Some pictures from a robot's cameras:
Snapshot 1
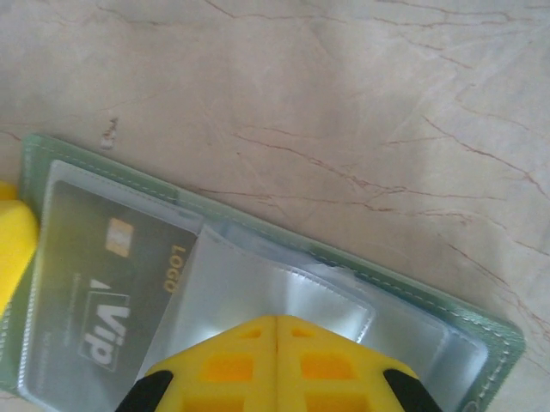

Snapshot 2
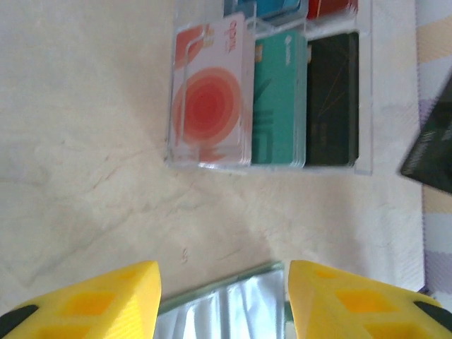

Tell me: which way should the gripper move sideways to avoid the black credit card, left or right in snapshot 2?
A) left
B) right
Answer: A
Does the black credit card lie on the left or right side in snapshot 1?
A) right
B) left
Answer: B
